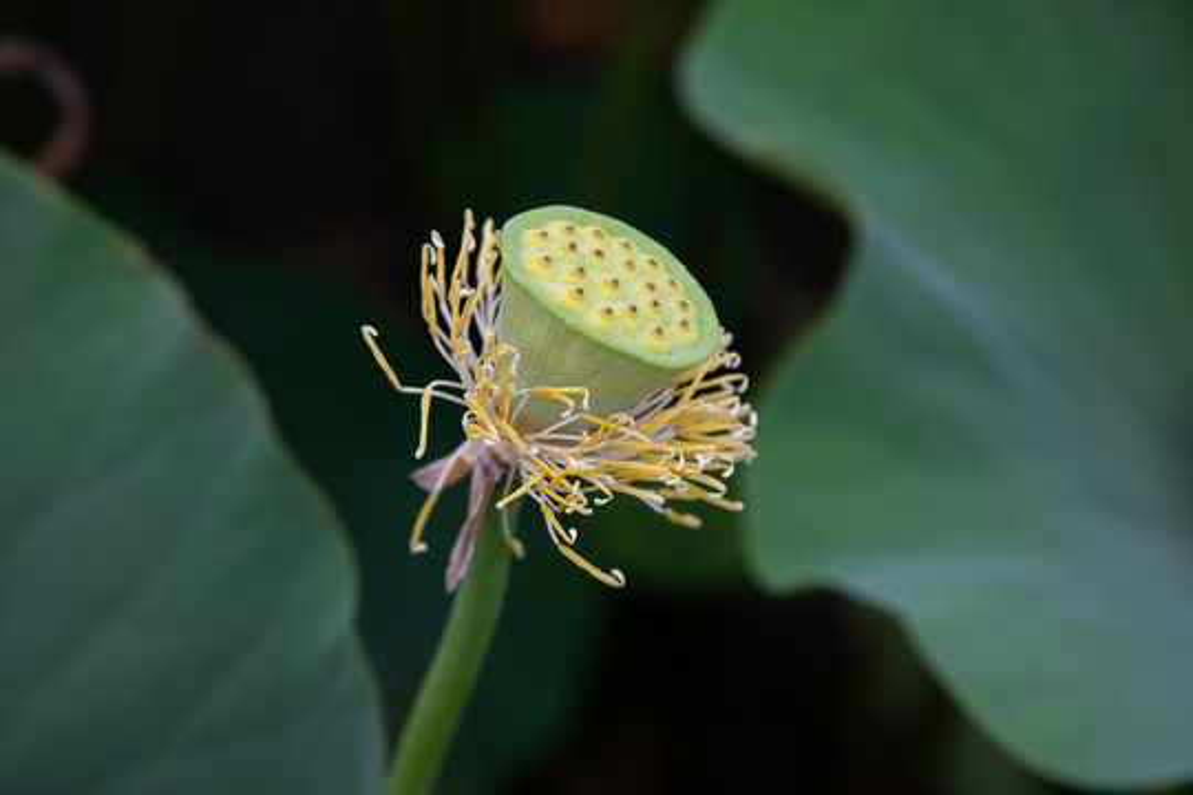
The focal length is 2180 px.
Measured side to side, is the lotus seed pod @ (597, 310) larger than 9 centimetres? Answer: no
Sanity check: how long is the stamen cluster @ (579, 438) really? Reply in plain English. Answer: Somewhere around 7.2 centimetres.
Next, the distance between the lotus seed pod @ (597, 310) and the stamen cluster @ (579, 438). Reply in plain English. Answer: About 3.1 centimetres, straight-line.
Please report the distance between the lens and the stamen cluster @ (579, 438). Reply in plain English. Answer: Roughly 37.4 centimetres.
How far is the lotus seed pod @ (597, 310) from me, looking through this camera? Reply in plain English. Answer: It's roughly 35.1 centimetres from the lens.
